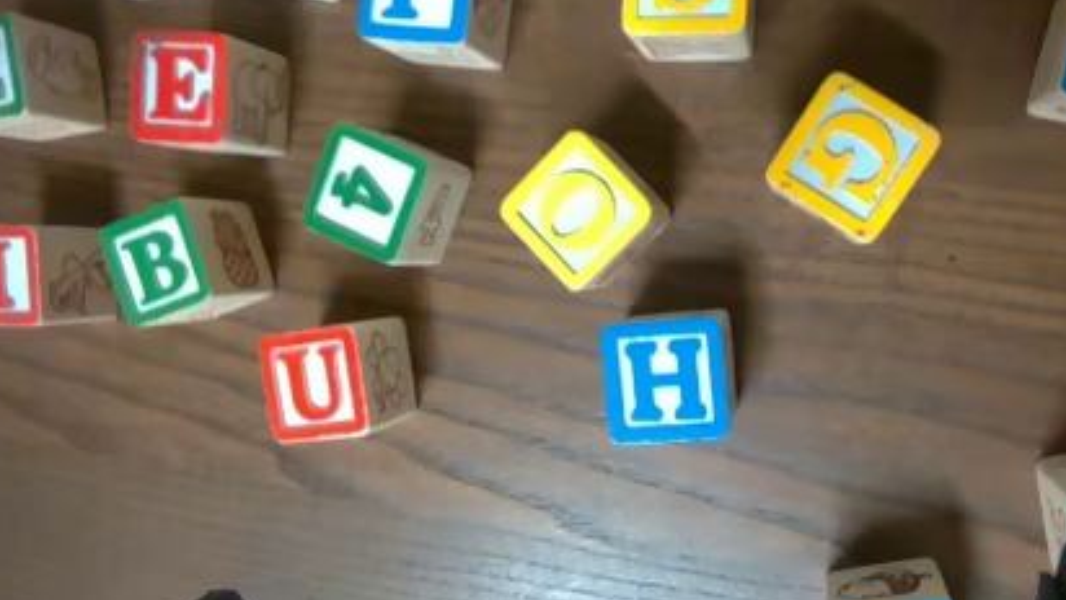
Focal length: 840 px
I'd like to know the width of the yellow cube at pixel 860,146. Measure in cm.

3.0cm.

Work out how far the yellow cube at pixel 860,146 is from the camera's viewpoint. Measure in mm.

195mm.

